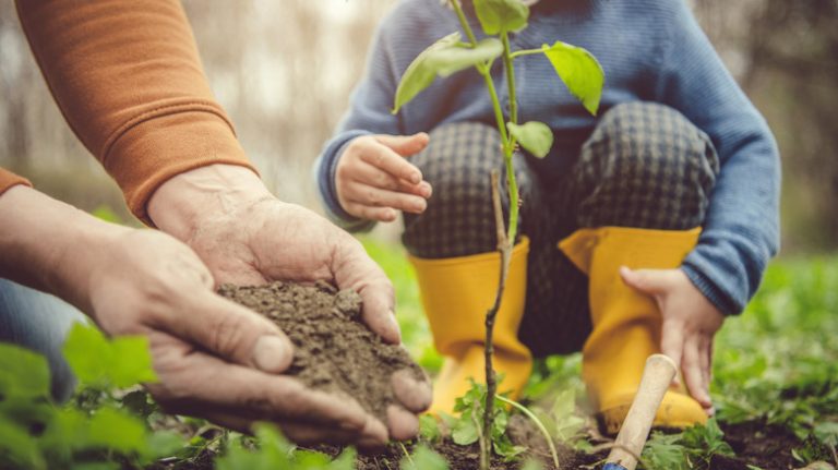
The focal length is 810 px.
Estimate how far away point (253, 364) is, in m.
0.432
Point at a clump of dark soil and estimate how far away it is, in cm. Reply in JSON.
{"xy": [330, 340], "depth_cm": 47.8}
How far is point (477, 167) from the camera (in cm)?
71.7
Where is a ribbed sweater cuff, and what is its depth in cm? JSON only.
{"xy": [169, 153], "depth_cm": 56.7}
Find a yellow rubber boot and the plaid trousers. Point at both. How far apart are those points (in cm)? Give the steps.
Yellow rubber boot: pixel (626, 318), depth ~ 69.0 cm
Plaid trousers: pixel (589, 194), depth ~ 72.2 cm
Offset across the image ~ 11.0 cm
Depth offset = 72.2 - 69.0 = 3.2 cm
Distance = sqrt(offset across the image**2 + depth offset**2) = sqrt(11.0**2 + 3.2**2) = 11.5 cm
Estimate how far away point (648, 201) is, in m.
0.691
